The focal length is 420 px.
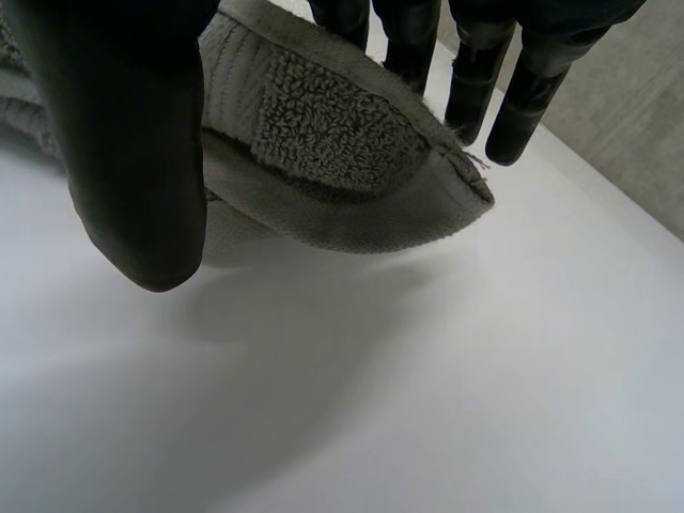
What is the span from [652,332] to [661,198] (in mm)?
272

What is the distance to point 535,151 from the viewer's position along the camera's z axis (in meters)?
0.523

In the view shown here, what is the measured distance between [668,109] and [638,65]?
0.071 meters

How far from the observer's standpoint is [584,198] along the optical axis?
483mm

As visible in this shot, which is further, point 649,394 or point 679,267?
point 679,267

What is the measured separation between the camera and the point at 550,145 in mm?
567

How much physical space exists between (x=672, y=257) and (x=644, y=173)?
0.143m

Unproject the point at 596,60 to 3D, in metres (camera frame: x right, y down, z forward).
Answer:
(0.364, -0.271, 0.587)

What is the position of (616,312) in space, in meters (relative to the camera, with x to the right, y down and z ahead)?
(0.251, 0.054, 0.377)

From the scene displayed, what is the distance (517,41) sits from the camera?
2.189 feet

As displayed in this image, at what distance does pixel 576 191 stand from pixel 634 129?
176 mm

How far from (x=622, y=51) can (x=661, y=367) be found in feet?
1.437

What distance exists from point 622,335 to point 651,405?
61 mm

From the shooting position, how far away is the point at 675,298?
1.383 ft

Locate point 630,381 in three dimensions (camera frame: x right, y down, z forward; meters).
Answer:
(0.234, 0.103, 0.335)

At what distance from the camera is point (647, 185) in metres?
0.564

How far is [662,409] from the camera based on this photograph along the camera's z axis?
0.327m

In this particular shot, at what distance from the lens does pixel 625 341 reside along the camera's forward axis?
0.360m

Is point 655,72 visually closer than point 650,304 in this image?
No

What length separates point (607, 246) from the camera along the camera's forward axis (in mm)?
435
